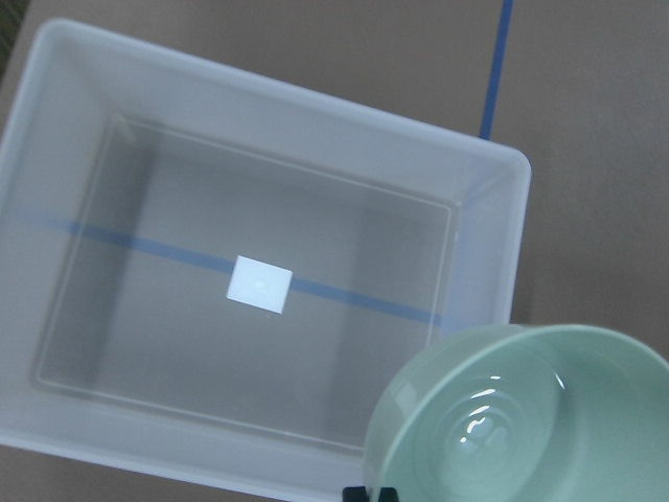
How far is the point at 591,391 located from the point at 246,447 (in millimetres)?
230

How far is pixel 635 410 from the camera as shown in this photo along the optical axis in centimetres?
19.2

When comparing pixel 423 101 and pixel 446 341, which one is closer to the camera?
pixel 446 341

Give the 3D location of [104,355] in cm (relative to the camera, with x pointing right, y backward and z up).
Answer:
(-16.8, -35.4, -7.4)

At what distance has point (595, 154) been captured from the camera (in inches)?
17.55

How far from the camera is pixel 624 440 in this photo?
0.646 feet

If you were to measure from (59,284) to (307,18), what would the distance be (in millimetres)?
295

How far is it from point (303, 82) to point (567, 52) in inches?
9.97

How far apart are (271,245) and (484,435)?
0.225 meters

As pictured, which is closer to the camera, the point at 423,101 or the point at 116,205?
the point at 116,205

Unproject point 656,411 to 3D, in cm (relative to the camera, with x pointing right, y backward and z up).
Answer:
(12.4, -18.6, -6.1)

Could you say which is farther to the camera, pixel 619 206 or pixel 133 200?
pixel 619 206

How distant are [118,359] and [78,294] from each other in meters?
0.056

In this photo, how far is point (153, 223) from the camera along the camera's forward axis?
373 millimetres

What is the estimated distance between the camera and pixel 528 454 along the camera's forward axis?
0.214 meters

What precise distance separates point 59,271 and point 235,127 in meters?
0.172

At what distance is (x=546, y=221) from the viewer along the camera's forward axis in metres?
0.428

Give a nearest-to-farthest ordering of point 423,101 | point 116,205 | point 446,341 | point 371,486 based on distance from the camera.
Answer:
point 371,486, point 446,341, point 116,205, point 423,101

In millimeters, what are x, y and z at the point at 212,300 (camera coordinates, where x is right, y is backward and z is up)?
(-93, -372, -36)

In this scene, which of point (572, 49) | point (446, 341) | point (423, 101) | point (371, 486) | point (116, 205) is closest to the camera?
point (371, 486)

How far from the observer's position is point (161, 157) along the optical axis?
38.1cm

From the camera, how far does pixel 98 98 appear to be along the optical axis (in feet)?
1.241

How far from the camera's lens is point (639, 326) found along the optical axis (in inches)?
16.85
